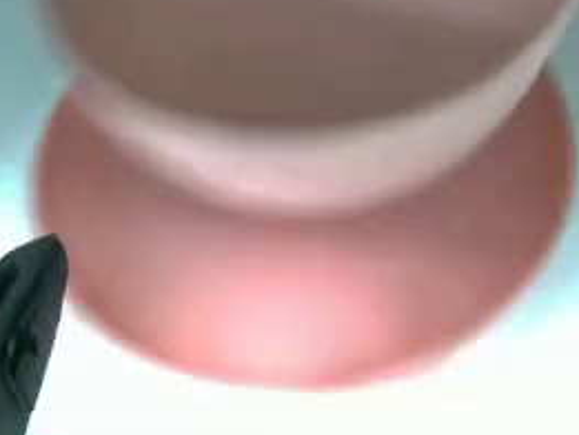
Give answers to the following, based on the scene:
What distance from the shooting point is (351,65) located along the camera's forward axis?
0.238m

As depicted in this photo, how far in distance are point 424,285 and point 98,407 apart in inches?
4.02

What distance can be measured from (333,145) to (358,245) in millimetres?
55

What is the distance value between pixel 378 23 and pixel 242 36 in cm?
4.4

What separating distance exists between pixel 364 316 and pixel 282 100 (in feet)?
0.264

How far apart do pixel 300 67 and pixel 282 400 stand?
10.8cm

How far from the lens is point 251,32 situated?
0.243m

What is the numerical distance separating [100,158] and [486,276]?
12.5 cm

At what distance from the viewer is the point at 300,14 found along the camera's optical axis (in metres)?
0.244

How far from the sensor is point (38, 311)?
10.7cm

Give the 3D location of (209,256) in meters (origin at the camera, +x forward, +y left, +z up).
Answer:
(0.212, 0.024, -0.012)

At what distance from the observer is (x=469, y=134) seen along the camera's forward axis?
6.98 inches

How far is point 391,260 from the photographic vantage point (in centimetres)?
20.1

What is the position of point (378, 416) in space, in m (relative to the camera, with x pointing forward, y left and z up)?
(0.195, -0.024, -0.055)

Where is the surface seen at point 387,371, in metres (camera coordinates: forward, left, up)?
(0.188, -0.026, -0.041)

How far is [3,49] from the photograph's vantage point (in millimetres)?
277

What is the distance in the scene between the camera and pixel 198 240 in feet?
0.705

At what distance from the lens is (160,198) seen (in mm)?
223
